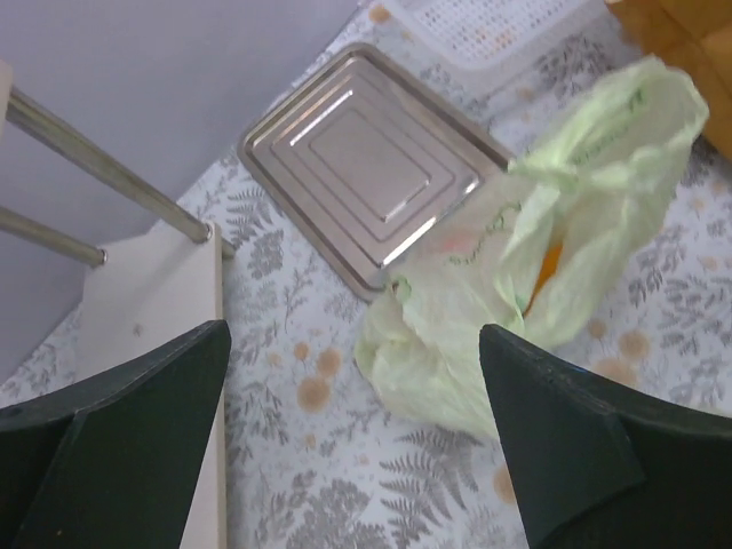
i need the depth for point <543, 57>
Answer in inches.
23in or so.
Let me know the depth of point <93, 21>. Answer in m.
Close to 0.48m.
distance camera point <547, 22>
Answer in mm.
Depth: 591mm.
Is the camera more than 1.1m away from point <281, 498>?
no
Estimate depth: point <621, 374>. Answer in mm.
It's 456mm away.
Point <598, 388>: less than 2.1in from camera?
no
